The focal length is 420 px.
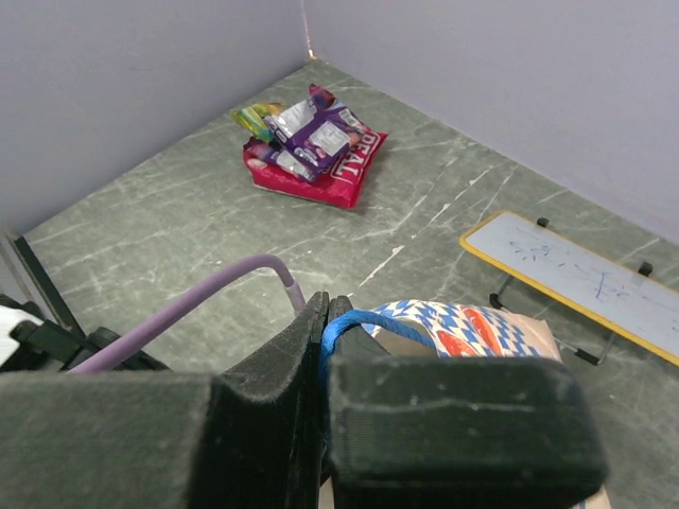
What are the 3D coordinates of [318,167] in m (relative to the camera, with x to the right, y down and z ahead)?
(-0.045, -0.133, 0.656)

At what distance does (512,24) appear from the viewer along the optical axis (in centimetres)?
59.8

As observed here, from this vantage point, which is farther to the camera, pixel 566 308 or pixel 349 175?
pixel 349 175

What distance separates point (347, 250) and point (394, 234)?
79 millimetres

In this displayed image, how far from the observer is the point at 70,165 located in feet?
2.437

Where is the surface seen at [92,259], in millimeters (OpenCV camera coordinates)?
(-418, 13, 679)

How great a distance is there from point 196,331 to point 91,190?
16.37 inches

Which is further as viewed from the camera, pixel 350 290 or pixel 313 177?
pixel 313 177

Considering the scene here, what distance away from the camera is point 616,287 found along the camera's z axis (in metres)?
0.495

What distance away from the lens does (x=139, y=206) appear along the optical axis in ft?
2.429

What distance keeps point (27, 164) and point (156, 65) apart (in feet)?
0.915

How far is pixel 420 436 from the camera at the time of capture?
38 mm

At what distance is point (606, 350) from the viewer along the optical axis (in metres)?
0.529

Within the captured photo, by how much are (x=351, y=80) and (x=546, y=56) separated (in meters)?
0.434

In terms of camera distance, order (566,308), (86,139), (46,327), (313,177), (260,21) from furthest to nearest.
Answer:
(260,21)
(86,139)
(313,177)
(566,308)
(46,327)

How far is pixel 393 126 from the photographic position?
0.810 meters

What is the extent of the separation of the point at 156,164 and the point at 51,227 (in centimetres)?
21.1

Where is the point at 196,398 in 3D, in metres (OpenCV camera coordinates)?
(-0.013, 0.013, 0.037)

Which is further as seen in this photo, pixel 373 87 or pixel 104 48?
pixel 373 87

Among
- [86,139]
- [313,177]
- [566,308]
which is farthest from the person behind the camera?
[86,139]

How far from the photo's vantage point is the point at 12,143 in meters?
0.662

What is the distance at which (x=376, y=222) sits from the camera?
0.679 metres

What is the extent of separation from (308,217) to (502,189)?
329 mm
